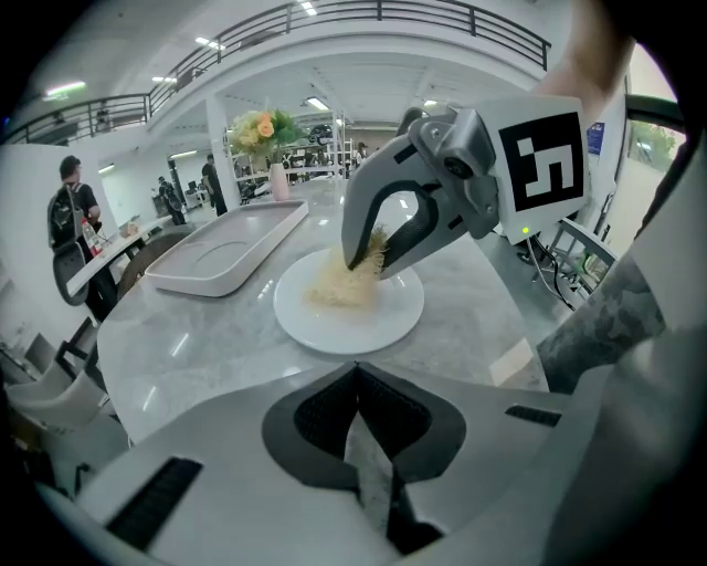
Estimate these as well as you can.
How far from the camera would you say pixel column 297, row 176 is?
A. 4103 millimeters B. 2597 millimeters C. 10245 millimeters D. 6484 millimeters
B.
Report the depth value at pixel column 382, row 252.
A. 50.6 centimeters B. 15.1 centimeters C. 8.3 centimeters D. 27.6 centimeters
B.
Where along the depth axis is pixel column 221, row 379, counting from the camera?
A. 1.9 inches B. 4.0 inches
B.
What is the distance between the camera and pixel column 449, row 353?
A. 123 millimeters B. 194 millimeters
A.
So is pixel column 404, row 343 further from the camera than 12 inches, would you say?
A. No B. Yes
A.
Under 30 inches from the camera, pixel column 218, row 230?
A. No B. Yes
B.
